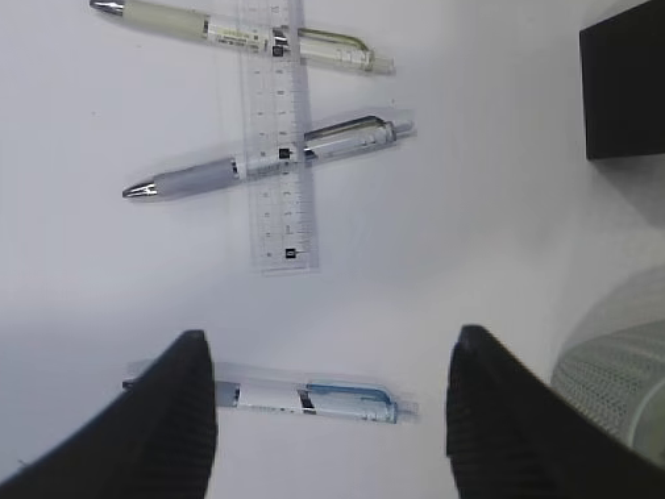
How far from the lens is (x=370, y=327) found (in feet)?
1.140

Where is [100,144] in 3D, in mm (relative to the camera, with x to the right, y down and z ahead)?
(-114, -52, 319)

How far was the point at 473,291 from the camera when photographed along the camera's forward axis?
1.164ft

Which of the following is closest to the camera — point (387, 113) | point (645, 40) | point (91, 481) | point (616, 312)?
point (91, 481)

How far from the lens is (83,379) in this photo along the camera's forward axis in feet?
1.074

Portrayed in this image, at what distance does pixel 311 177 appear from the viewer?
1.102 feet

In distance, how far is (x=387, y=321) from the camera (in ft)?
1.144

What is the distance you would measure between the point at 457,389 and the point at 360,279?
23.1 cm

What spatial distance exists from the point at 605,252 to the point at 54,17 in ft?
1.031

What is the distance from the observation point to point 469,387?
107mm

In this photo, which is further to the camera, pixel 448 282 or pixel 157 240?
pixel 448 282

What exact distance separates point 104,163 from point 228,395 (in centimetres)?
13.1

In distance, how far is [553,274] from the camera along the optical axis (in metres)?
0.361

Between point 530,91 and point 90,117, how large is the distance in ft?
0.758

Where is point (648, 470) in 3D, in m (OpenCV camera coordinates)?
(0.036, 0.025, 0.076)

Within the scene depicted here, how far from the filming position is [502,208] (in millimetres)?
354

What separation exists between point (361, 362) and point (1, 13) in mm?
249

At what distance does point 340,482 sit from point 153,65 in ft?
0.777

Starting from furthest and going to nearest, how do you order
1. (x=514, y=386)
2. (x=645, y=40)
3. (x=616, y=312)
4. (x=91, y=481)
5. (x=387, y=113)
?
(x=616, y=312), (x=387, y=113), (x=645, y=40), (x=514, y=386), (x=91, y=481)

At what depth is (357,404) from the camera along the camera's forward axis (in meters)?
0.340

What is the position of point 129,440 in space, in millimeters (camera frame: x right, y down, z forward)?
(-25, 24, 82)

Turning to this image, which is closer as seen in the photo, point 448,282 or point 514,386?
point 514,386

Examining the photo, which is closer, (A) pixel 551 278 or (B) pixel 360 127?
(B) pixel 360 127
